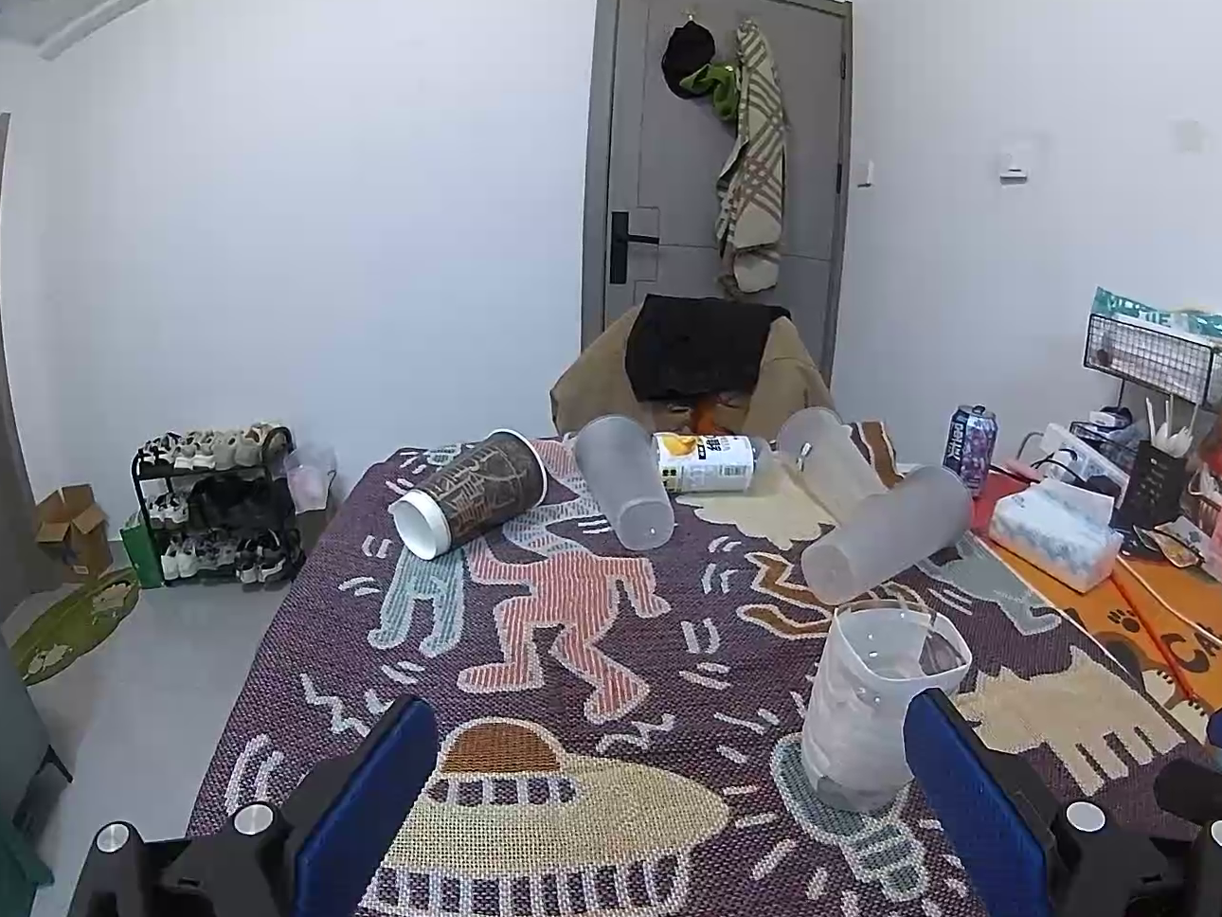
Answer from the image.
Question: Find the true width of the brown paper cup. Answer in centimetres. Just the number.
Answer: 7.5

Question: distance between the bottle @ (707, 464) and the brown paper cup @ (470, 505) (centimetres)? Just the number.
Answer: 25.6

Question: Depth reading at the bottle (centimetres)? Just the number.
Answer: 62.3

